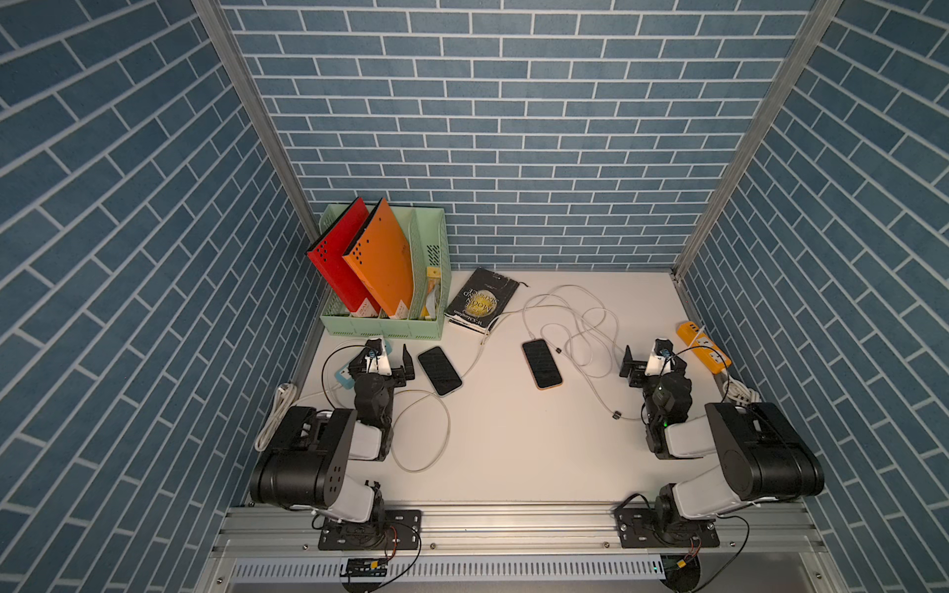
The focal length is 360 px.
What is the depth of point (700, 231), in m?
1.125
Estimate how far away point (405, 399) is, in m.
0.929
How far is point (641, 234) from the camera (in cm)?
116.5
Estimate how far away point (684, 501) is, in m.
0.640
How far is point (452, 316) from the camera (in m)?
1.086
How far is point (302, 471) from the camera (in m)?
0.443
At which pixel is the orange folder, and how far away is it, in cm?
(385, 243), 98.4 cm
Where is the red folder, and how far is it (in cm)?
(325, 255), 87.6 cm
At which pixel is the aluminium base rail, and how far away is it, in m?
(748, 530), 0.680 m
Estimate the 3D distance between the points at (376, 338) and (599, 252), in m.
0.790
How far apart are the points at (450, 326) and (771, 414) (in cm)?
77.8
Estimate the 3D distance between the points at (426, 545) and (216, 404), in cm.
51.4
